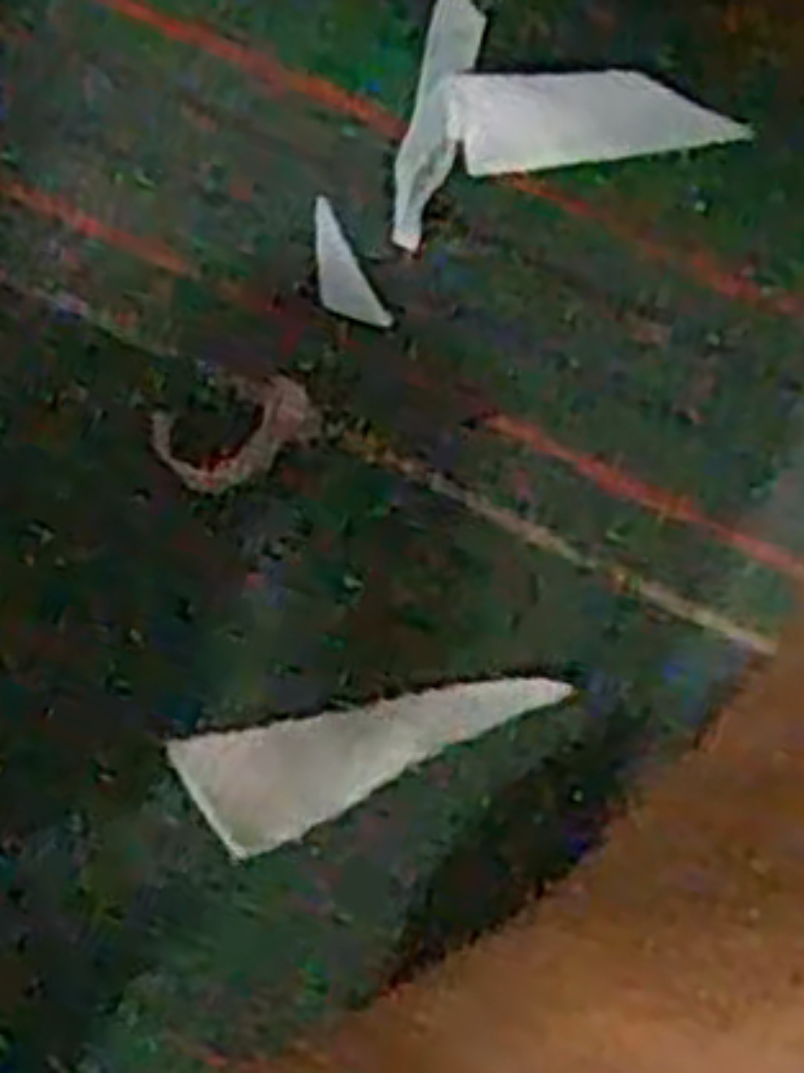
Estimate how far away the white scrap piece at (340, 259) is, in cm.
32.4
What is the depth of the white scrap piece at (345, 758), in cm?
29.3
